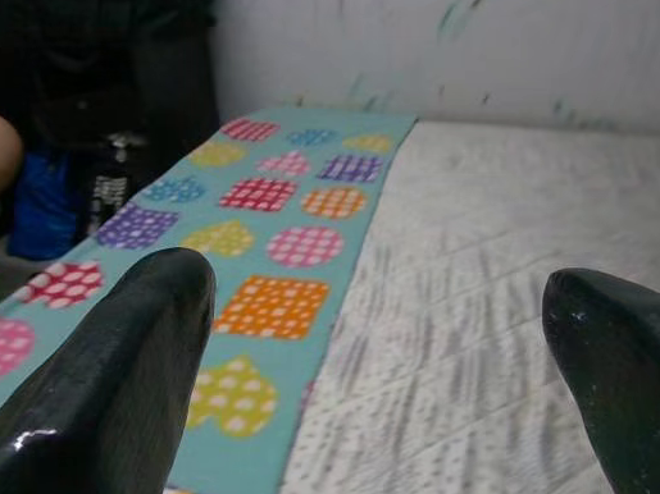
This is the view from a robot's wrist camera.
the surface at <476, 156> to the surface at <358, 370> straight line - 752 millimetres
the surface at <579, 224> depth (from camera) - 906 millimetres
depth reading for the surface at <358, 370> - 617 millimetres
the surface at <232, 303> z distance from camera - 745 millimetres
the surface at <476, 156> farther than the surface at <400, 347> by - 552 millimetres
